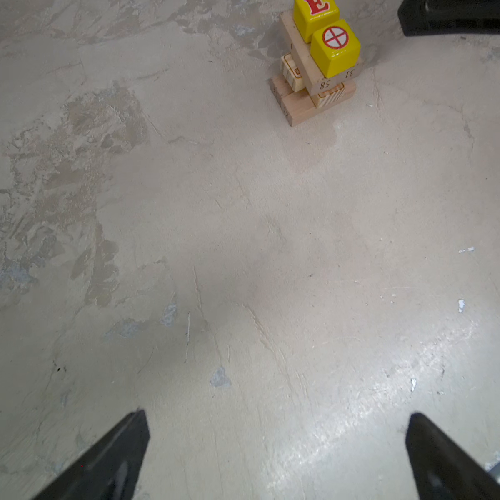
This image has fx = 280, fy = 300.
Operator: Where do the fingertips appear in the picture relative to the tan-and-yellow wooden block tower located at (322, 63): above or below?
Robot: below
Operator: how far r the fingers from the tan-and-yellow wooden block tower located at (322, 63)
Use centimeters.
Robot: ~23.7 cm
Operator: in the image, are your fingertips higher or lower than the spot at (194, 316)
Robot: lower
